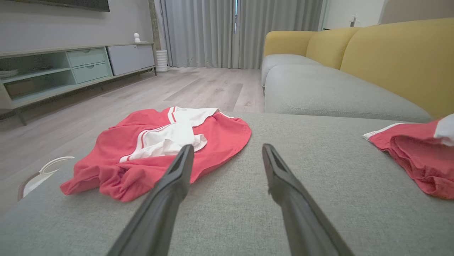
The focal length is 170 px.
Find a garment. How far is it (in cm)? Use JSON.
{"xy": [126, 163], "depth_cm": 23.5}
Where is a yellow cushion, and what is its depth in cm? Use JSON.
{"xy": [399, 54], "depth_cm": 81.8}
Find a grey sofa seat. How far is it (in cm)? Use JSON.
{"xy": [308, 90], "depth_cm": 72.5}
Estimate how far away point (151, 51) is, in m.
2.625
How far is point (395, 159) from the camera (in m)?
0.260
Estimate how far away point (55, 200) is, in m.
0.221
